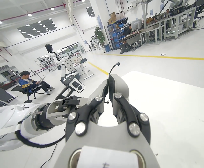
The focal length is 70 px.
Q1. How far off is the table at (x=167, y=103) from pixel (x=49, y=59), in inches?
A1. roughly 261.9 in

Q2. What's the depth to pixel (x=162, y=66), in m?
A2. 1.778 m or so.

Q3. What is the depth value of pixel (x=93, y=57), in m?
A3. Its depth is about 5.247 m.

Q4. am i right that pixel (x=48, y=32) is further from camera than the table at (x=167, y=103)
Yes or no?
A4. Yes

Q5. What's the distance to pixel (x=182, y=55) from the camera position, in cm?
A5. It's 185.8 cm away.

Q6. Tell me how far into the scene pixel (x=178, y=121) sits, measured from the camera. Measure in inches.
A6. 10.8 in from the camera.

